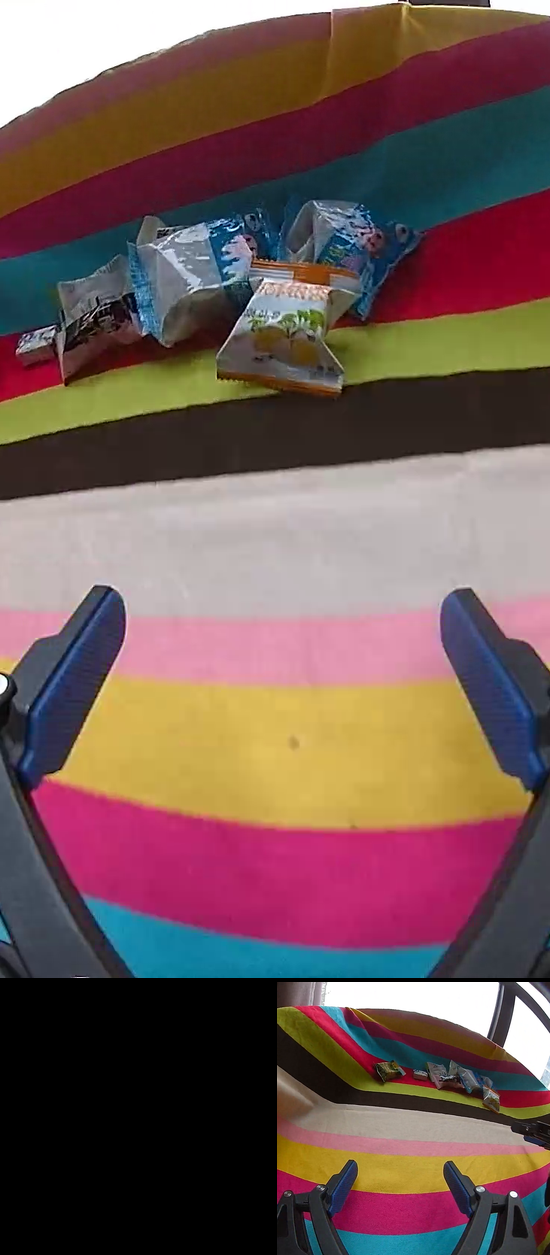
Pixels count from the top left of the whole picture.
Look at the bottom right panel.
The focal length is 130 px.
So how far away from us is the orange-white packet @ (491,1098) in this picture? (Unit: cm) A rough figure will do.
It's roughly 28 centimetres from the lens.
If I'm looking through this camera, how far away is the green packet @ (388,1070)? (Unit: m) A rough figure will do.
Roughly 0.26 metres.
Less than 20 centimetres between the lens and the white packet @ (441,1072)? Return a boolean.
false
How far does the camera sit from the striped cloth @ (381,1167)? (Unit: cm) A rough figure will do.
The camera is 13 centimetres from the striped cloth @ (381,1167).
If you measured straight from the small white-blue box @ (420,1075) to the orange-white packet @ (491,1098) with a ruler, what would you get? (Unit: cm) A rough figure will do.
~18 centimetres
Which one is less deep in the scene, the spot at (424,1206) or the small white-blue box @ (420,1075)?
The spot at (424,1206), I think.
